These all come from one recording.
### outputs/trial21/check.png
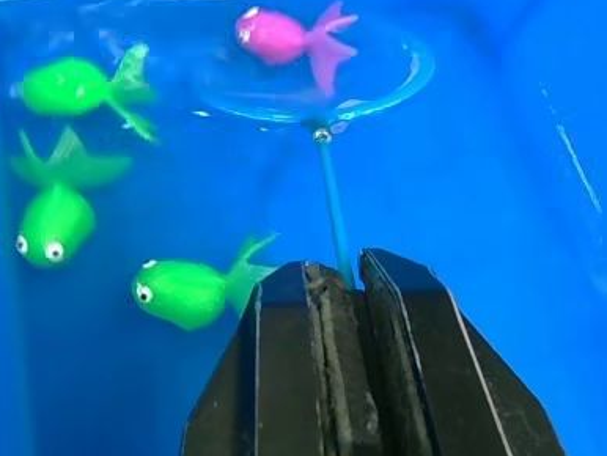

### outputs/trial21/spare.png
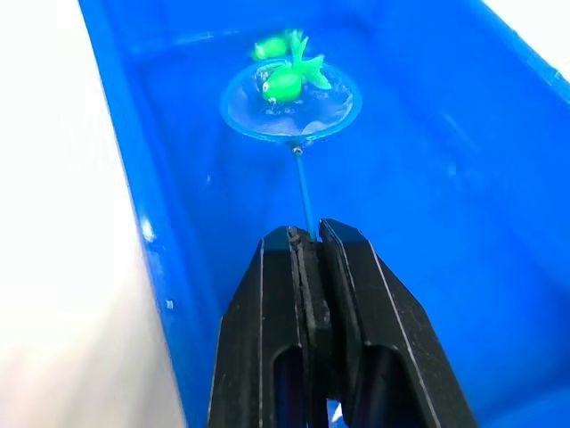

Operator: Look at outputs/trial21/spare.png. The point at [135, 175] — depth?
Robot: About 13 centimetres.
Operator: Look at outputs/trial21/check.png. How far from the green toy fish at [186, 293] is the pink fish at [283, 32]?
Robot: Best guess: 9 centimetres.
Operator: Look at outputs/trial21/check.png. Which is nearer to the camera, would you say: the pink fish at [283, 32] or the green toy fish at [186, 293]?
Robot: Looks like the green toy fish.
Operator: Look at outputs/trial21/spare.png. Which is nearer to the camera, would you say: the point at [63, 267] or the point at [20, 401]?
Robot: The nearer one is the point at [20, 401].
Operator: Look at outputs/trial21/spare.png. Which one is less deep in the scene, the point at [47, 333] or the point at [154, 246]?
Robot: The nearer one is the point at [154, 246].
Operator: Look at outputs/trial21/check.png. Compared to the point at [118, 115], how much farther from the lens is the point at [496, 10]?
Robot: My estimate is 4 centimetres.
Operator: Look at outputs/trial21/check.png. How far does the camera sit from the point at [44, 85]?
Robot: It's 18 centimetres away.
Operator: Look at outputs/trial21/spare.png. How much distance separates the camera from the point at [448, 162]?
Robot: 22 centimetres, roughly.
